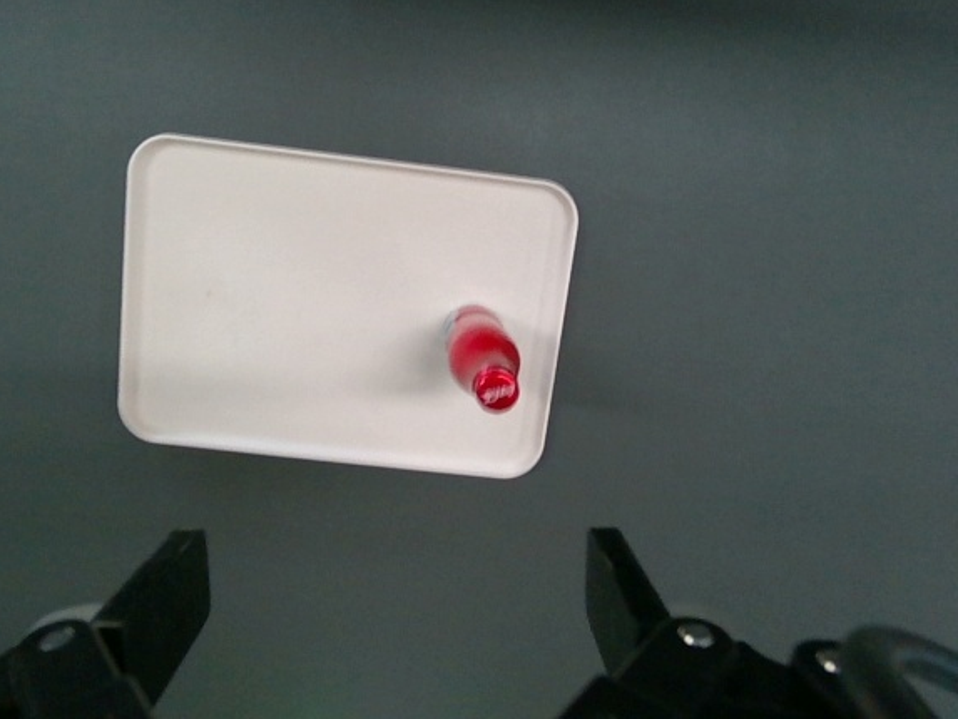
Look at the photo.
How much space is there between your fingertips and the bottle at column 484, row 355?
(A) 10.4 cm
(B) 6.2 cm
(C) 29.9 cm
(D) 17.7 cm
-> (C) 29.9 cm
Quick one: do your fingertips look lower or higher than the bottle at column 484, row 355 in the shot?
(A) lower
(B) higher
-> (A) lower
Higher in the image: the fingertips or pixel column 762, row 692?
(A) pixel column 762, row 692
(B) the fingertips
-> (B) the fingertips
